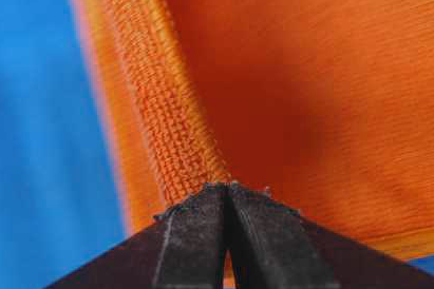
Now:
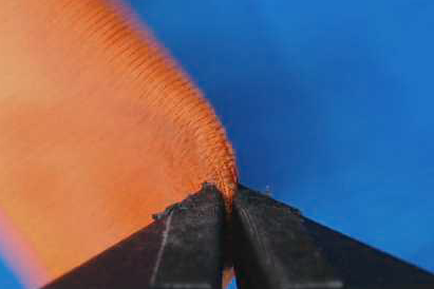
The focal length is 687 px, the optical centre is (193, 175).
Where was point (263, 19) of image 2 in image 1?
out of view
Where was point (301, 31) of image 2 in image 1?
out of view
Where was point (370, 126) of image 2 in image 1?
out of view
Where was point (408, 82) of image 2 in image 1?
out of view
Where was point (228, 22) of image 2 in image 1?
out of view
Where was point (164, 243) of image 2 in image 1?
on the gripper
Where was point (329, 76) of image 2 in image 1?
out of view
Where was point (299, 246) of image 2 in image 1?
on the gripper
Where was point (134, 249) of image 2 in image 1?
on the gripper
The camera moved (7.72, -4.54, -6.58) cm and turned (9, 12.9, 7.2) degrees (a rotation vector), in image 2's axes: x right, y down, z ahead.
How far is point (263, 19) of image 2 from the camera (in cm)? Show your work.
Same point in image 1: out of view, so can't triangulate
Estimated depth ≈ 33.2 cm
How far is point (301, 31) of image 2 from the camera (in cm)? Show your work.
Same point in image 1: out of view, so can't triangulate
Estimated depth ≈ 33.1 cm
